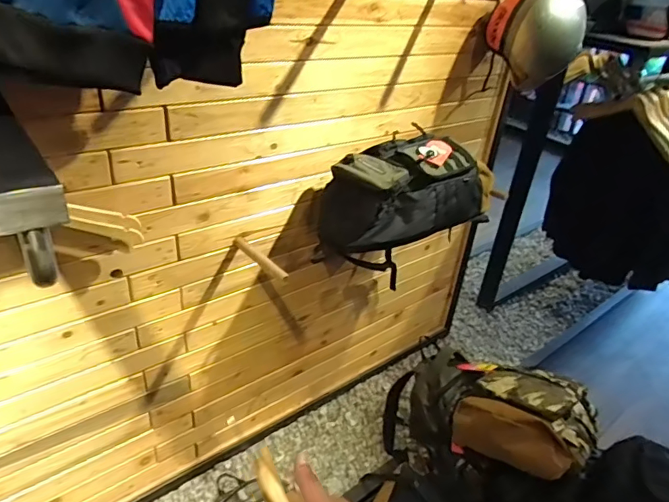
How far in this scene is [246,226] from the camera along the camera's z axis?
4.109 feet

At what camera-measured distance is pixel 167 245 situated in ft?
3.732

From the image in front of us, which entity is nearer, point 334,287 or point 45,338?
point 45,338

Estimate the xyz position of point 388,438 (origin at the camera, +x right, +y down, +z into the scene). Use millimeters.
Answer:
(191, 661, 1722)

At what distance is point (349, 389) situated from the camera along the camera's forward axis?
1.881 metres

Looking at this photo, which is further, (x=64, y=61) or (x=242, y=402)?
(x=242, y=402)

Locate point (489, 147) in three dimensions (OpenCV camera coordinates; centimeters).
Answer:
(57.3, -38.2, 180.5)

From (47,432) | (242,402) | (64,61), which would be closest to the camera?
(64,61)

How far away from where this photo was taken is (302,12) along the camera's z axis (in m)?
1.084

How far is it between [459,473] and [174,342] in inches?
34.94

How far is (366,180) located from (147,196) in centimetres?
47.9

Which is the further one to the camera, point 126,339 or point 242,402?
point 242,402

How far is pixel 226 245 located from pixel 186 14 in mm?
677

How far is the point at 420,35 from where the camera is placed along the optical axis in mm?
1352

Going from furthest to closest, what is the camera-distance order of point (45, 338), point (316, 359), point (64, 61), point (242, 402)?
point (316, 359), point (242, 402), point (45, 338), point (64, 61)

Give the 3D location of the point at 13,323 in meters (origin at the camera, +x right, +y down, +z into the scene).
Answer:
(-0.630, 0.143, 0.996)

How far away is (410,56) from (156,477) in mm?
1398

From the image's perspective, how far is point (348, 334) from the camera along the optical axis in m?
1.747

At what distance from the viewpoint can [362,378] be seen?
75.42 inches

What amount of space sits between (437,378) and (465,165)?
69.8 centimetres

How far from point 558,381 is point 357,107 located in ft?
3.208

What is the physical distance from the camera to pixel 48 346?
41.87 inches

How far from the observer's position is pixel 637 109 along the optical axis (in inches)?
74.09
